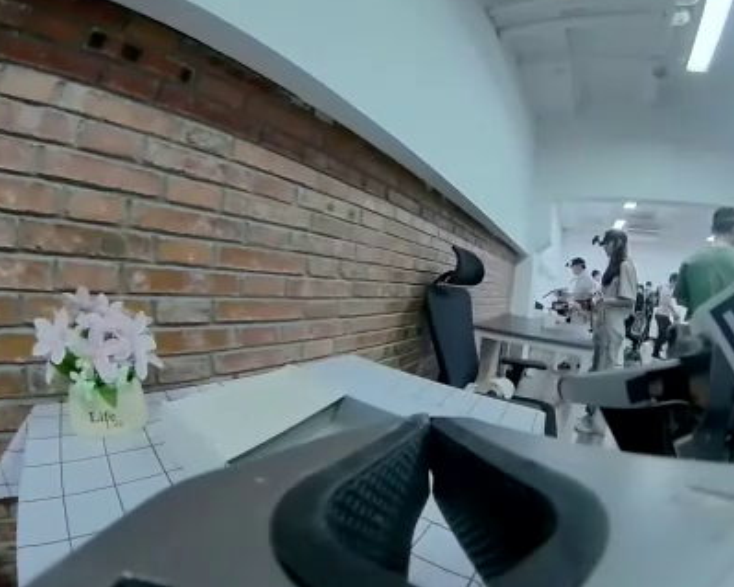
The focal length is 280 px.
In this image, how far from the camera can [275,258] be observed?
68.5 cm

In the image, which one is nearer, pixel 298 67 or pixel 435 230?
pixel 298 67

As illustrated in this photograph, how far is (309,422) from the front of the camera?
1.311 feet

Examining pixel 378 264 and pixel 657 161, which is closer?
pixel 378 264

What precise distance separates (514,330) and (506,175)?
1.080 meters

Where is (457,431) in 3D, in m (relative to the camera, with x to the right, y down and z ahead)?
(0.032, 0.052, 0.093)

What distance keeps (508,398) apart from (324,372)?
93.1 cm

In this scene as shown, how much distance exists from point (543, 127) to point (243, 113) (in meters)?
3.194

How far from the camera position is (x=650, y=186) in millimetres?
1737

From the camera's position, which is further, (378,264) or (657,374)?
(378,264)

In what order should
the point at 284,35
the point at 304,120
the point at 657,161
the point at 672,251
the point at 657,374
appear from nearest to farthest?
the point at 657,374 < the point at 284,35 < the point at 304,120 < the point at 657,161 < the point at 672,251

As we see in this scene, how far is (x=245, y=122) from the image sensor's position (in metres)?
0.564

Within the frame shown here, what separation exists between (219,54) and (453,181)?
908 mm

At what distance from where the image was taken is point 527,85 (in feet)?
6.433

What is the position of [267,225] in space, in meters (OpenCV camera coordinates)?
(-0.243, -0.162, 0.659)

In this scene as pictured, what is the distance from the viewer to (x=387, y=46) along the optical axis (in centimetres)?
65.2

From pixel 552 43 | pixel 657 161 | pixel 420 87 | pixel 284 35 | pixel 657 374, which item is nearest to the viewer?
pixel 657 374

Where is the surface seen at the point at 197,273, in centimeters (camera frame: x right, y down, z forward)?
(-35.4, -3.9, 55.3)

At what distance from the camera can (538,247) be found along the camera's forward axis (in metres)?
2.504

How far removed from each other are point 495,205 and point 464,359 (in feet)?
3.202

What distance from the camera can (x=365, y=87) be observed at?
2.060 feet

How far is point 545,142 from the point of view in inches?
93.58

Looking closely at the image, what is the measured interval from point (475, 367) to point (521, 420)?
0.881 meters
